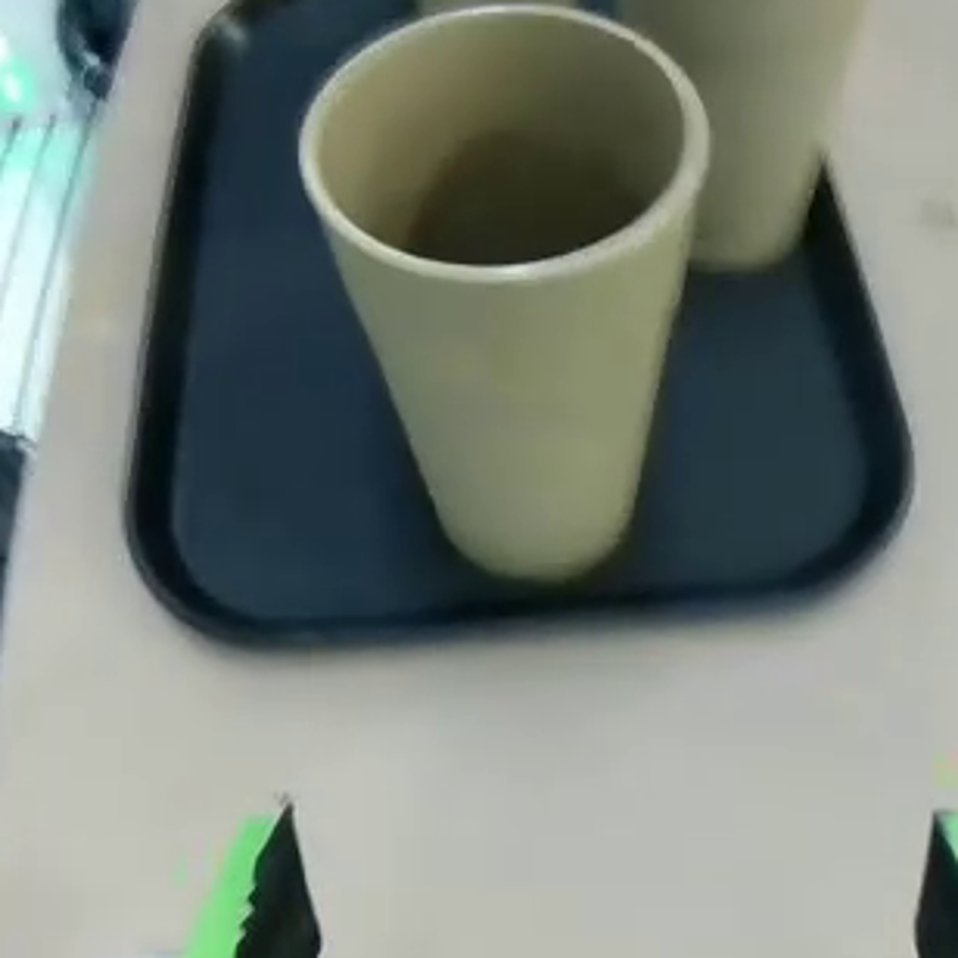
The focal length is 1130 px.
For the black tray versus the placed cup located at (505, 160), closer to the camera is the placed cup.
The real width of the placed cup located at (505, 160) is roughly 77 millimetres.
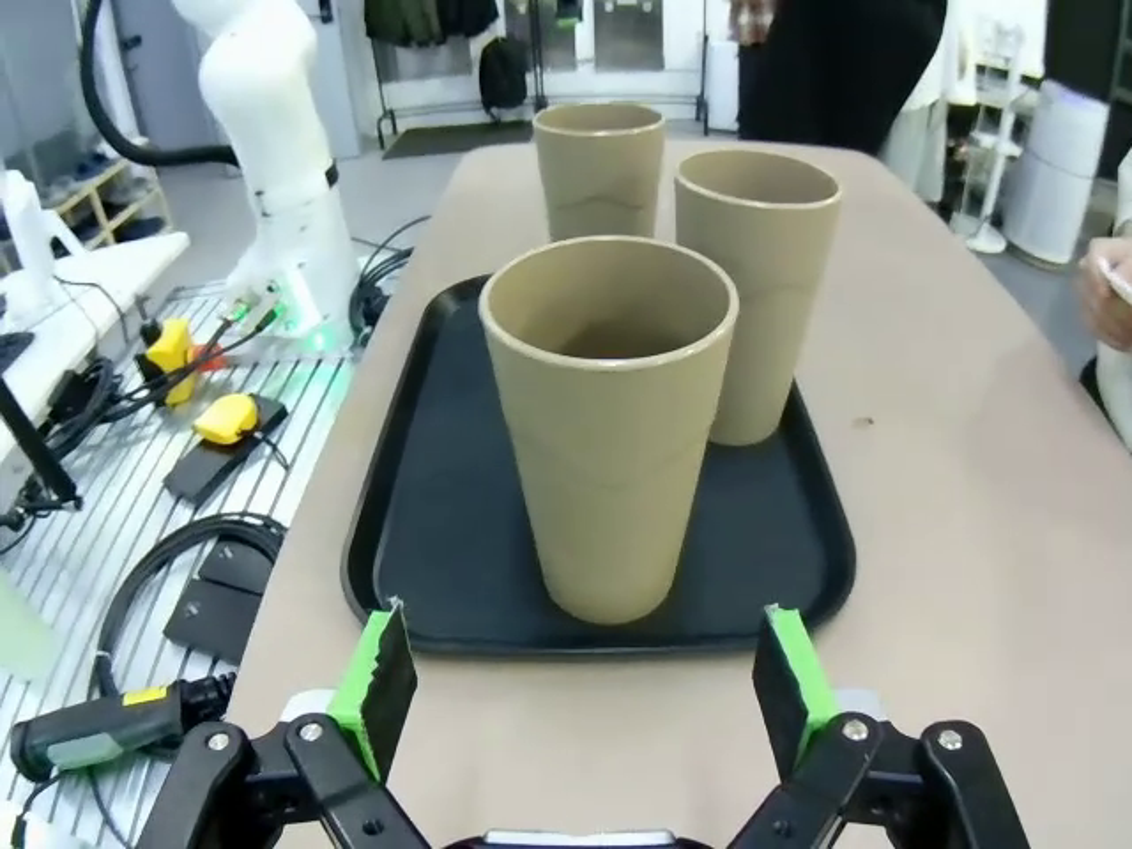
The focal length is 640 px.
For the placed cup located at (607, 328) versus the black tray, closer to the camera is the placed cup.
